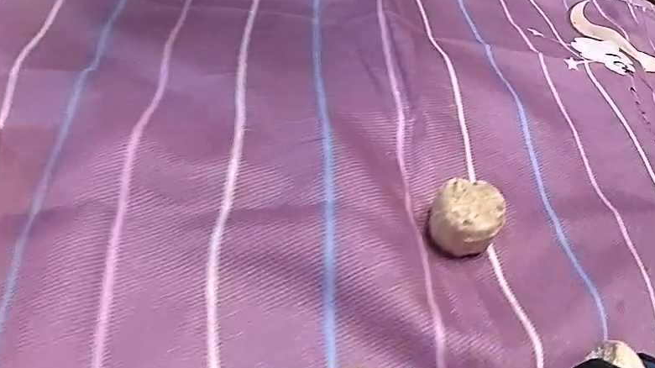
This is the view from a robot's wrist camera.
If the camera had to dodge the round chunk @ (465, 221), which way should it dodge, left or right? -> Left
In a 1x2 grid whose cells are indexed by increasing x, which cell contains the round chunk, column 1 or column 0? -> Column 1
